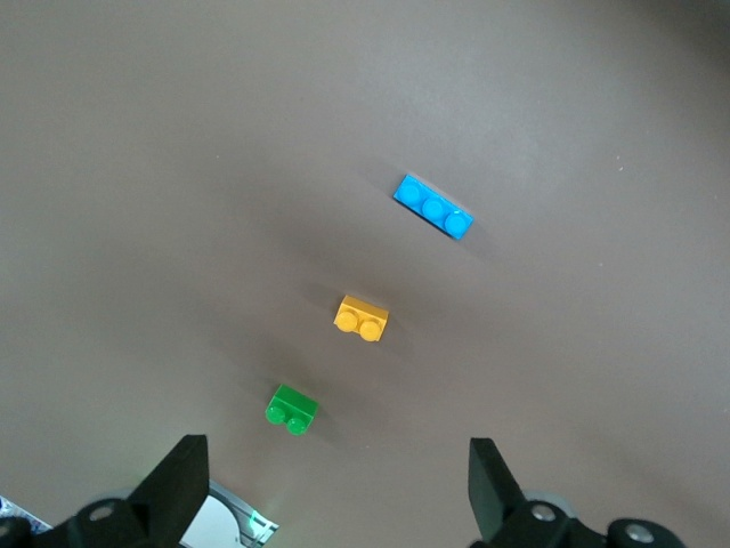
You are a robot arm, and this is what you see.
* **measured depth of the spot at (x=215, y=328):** 63 cm
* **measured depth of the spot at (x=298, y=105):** 54 cm
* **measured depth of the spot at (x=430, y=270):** 58 cm
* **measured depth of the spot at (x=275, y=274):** 60 cm
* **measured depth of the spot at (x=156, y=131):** 57 cm
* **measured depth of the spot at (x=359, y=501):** 68 cm
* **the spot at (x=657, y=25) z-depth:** 48 cm
